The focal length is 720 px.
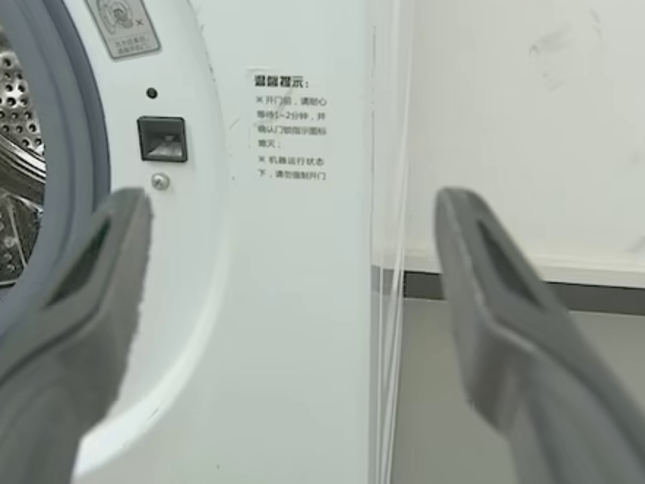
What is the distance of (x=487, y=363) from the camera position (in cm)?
9.2

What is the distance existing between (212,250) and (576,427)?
282mm

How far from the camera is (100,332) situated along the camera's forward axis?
0.277 feet

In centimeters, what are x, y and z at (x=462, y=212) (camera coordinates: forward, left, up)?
(10.4, -2.0, 0.4)

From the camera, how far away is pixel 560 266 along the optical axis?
976 millimetres

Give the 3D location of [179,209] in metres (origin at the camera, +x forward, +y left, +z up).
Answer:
(0.350, 0.071, 0.016)

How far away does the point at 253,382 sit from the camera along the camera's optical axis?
0.37m

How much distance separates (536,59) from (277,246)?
0.64 m

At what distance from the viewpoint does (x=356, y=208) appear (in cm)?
31.3

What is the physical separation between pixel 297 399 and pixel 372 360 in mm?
46

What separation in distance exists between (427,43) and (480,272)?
0.82 meters

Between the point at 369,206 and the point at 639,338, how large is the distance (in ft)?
2.54

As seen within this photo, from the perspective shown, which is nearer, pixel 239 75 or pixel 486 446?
pixel 239 75

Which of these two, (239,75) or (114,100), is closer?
(239,75)

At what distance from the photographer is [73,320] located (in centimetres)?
8.3

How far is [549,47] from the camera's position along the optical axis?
2.792 ft

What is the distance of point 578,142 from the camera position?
0.90 metres

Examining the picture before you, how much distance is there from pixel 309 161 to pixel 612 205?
2.387ft

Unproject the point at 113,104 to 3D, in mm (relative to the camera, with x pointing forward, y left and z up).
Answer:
(327, 98, 64)

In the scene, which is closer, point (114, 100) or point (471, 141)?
point (114, 100)

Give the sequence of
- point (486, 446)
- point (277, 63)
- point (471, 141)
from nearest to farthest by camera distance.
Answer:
point (277, 63), point (486, 446), point (471, 141)

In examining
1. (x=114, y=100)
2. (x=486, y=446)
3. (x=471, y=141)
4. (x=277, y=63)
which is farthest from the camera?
(x=471, y=141)

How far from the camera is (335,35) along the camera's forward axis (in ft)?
0.91
